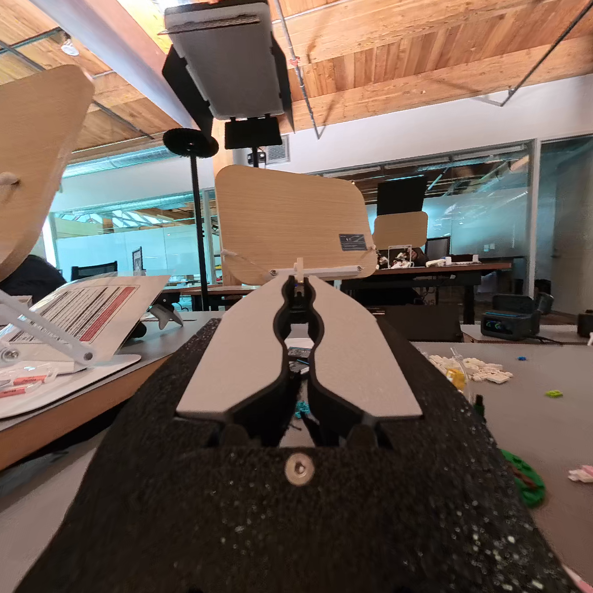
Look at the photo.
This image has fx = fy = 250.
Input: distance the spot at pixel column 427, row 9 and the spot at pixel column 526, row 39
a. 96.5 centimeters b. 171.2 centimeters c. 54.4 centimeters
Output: b
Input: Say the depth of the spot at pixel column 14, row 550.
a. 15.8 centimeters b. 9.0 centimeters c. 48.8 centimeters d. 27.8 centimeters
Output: a
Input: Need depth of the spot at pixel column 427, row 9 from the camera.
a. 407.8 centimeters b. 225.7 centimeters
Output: b
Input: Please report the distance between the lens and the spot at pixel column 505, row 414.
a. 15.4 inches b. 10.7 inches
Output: b
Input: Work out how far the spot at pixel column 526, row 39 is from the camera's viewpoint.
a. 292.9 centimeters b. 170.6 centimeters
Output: a
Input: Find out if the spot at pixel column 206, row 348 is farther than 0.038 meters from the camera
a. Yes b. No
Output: a
